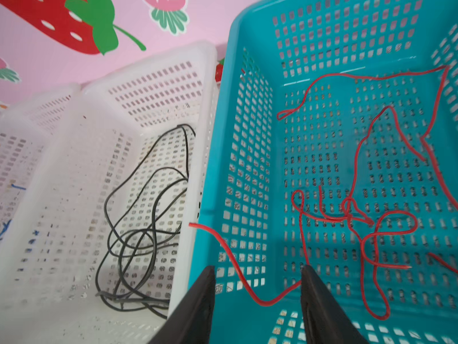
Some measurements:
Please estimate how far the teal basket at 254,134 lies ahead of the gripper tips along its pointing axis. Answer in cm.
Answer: About 16.2 centimeters along the axis.
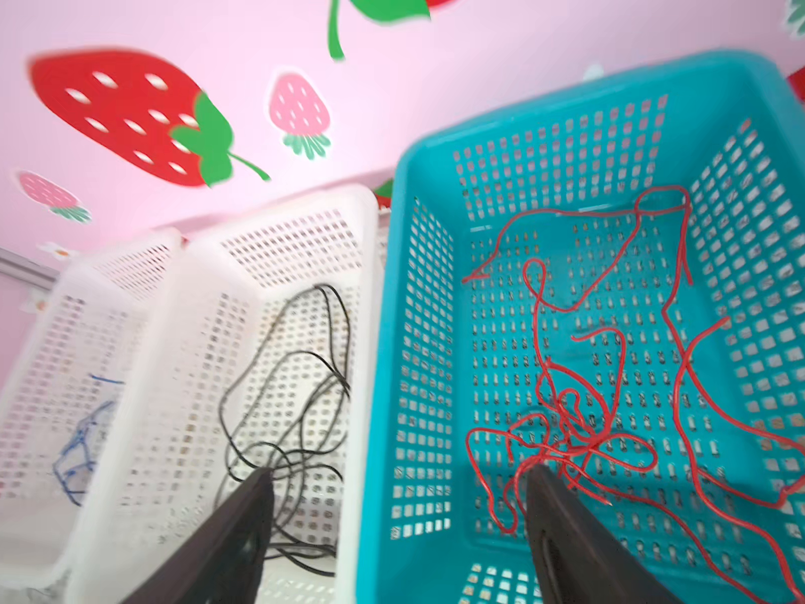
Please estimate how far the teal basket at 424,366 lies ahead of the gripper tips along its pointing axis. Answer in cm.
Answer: About 16.0 centimeters along the axis.
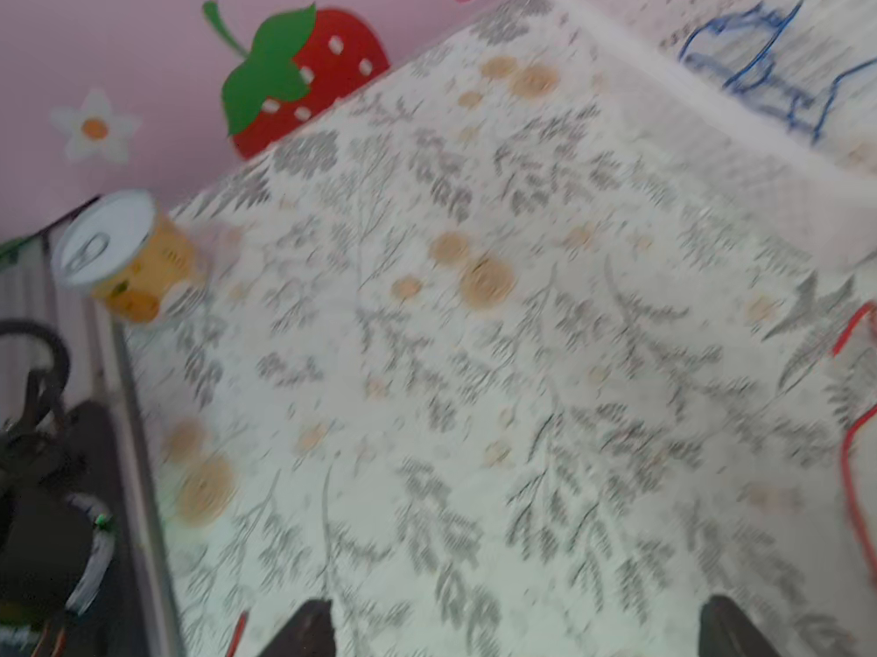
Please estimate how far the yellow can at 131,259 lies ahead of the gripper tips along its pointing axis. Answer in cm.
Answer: About 28.8 centimeters along the axis.
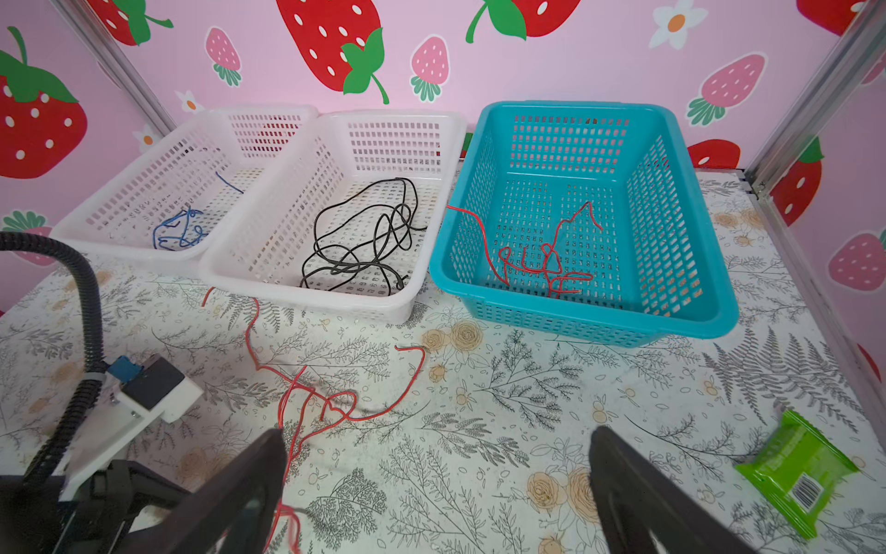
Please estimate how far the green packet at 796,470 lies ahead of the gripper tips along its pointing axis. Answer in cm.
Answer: About 10.2 centimeters along the axis.
